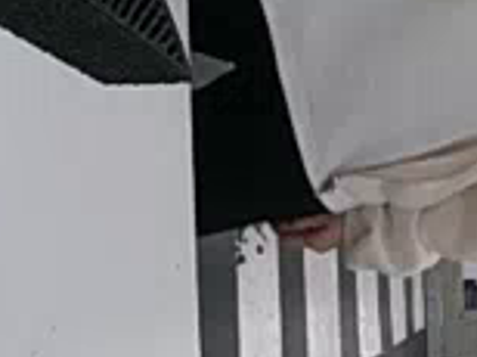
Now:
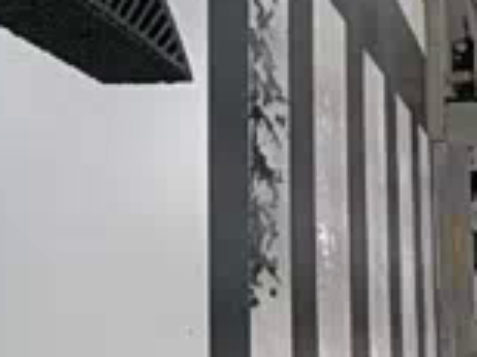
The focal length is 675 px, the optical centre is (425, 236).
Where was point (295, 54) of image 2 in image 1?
hidden
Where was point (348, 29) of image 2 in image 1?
out of view
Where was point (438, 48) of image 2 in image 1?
hidden
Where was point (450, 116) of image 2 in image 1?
hidden
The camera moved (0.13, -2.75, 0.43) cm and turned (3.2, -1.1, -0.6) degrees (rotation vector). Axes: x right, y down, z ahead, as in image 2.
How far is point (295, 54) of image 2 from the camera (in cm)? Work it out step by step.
In image 1: hidden, so can't triangulate
Depth ≈ 304.9 cm
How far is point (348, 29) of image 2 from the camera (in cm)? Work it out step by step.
In image 1: out of view, so can't triangulate
Depth ≈ 393.1 cm
